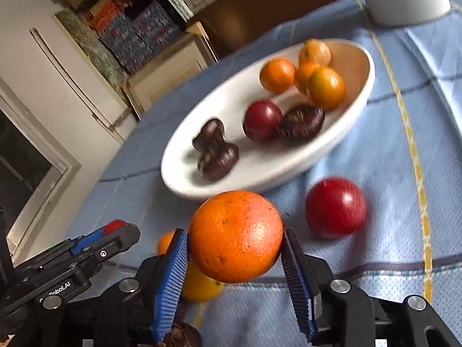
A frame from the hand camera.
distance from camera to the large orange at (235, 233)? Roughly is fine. The camera is 11 cm from the large orange at (235, 233).
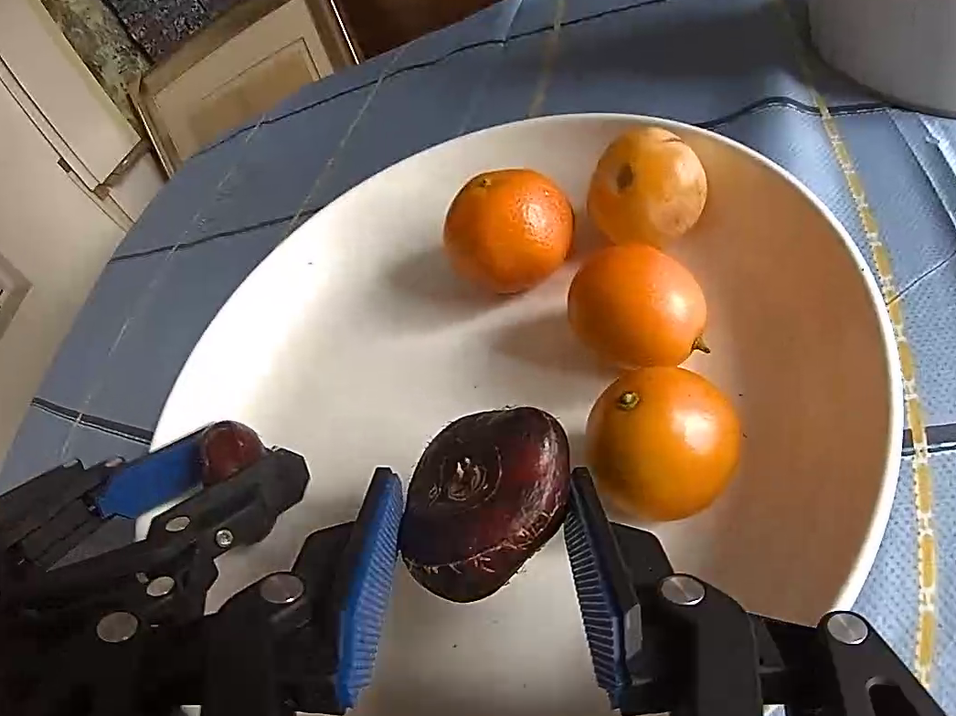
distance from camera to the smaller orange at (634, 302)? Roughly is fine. The camera is 15 cm from the smaller orange at (634, 302).
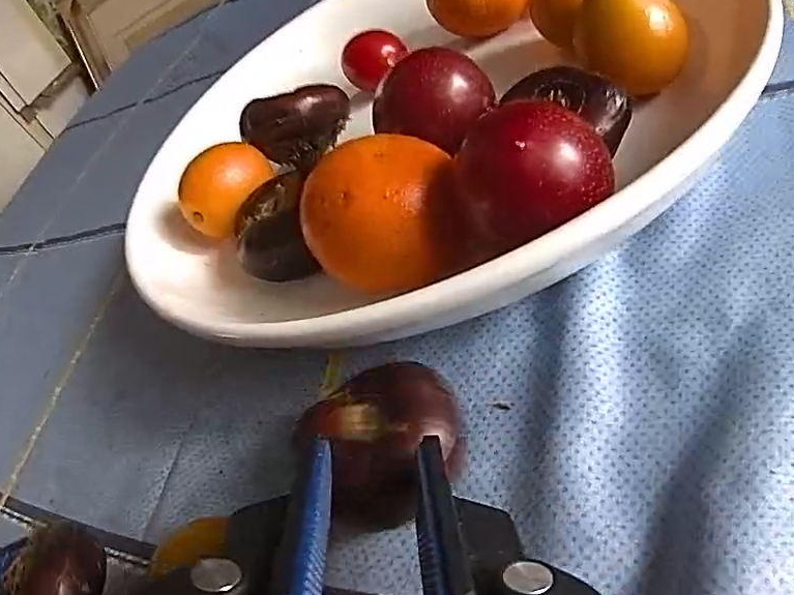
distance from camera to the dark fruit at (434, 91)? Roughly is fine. The camera is 18 cm from the dark fruit at (434, 91).
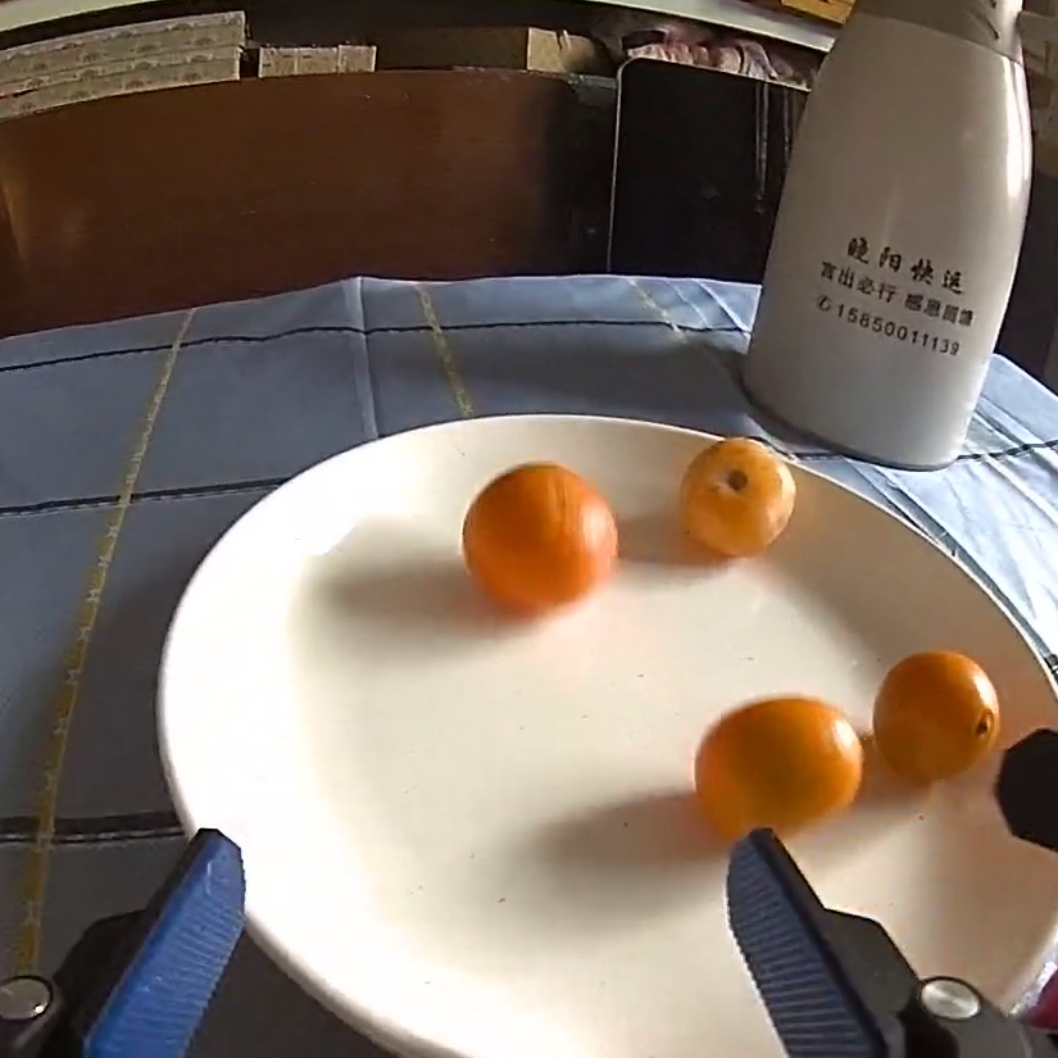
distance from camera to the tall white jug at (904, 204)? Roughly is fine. The camera is 29 cm from the tall white jug at (904, 204).
